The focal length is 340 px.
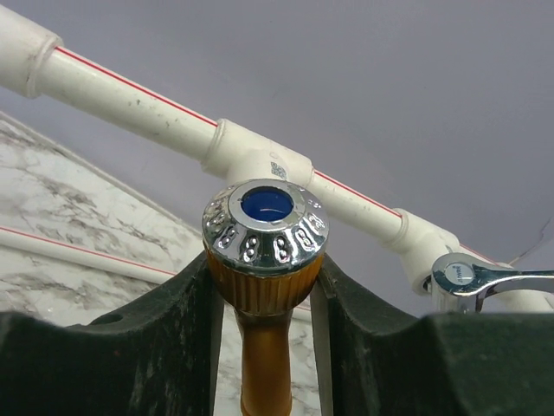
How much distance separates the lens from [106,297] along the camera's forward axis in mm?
492

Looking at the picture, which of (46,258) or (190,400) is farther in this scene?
(46,258)

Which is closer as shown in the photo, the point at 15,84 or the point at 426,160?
the point at 15,84

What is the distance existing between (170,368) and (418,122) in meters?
0.54

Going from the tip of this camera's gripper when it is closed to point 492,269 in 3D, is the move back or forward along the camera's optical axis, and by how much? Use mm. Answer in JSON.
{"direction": "forward", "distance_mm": 49}

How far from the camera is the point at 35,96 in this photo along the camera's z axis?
15.2cm

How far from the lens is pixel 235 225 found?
9.7cm

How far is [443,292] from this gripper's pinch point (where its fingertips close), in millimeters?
111

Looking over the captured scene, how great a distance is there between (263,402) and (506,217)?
0.62 meters

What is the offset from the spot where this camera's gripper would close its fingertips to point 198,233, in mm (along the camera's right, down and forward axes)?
(-159, 27, 543)

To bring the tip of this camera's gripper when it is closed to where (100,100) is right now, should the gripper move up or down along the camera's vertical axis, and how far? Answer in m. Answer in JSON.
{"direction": "up", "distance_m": 0.071}

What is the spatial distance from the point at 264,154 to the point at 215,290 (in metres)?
0.09

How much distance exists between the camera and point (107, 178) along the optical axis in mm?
656

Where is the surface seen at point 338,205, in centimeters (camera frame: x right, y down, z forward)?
(3.8, -0.3, 22.0)

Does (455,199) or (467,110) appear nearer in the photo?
(467,110)

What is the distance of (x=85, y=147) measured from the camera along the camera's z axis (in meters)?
0.64

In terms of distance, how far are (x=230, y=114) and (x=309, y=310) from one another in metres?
0.42

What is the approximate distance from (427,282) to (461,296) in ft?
0.13

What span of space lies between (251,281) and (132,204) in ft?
2.02

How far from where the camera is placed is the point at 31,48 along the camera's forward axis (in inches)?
5.51

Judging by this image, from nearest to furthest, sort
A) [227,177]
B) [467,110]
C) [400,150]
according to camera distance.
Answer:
[227,177] < [467,110] < [400,150]

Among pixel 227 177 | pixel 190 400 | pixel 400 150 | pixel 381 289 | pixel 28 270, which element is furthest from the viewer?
pixel 381 289

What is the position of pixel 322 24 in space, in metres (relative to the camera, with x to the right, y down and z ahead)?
(0.059, -0.258, 0.469)

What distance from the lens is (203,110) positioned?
22.29 inches

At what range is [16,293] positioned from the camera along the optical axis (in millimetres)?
429

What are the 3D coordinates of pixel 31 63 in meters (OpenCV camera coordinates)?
(-0.104, -0.062, 0.141)

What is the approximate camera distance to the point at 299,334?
652 millimetres
